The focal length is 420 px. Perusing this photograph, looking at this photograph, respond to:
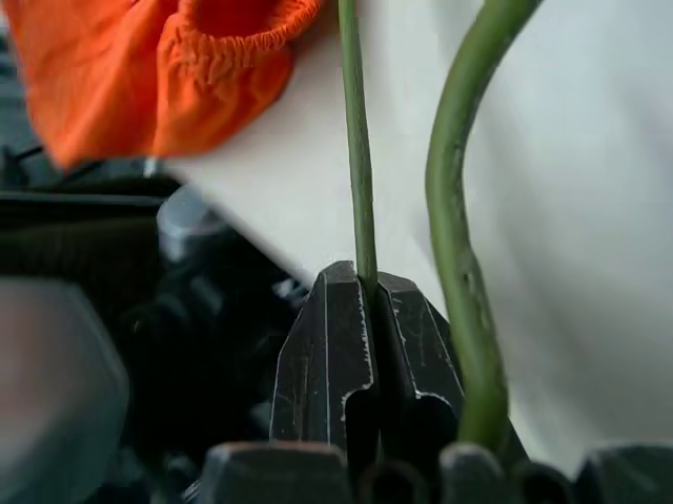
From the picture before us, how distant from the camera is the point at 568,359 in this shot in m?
0.120

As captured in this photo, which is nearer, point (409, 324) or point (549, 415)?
point (409, 324)

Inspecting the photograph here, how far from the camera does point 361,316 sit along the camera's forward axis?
2.69 inches

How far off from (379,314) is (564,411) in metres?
0.085

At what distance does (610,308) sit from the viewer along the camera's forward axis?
112 millimetres

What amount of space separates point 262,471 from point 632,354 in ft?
0.352

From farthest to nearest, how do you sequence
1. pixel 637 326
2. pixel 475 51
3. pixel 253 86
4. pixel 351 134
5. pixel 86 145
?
pixel 86 145, pixel 253 86, pixel 637 326, pixel 351 134, pixel 475 51

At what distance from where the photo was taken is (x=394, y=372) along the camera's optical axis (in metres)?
0.064

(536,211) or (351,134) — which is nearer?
(351,134)

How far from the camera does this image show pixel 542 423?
126 millimetres

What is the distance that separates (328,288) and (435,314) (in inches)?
0.75

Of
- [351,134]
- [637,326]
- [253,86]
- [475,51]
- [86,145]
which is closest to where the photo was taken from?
[475,51]

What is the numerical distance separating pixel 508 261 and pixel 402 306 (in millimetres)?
68

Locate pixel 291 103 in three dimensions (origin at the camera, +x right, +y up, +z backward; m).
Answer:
(-0.015, 0.055, -0.157)

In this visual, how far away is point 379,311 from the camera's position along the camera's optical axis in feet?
0.244

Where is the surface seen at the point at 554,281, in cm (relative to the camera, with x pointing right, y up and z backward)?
(6.3, -1.0, -11.8)

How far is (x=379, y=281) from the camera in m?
0.078

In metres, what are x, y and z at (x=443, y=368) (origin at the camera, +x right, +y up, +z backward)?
(0.016, -0.018, -0.061)

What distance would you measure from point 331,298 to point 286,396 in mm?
18

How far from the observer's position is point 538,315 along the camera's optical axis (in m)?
0.122

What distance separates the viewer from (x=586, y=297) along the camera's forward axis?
0.115 metres

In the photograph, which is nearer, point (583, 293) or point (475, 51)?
point (475, 51)
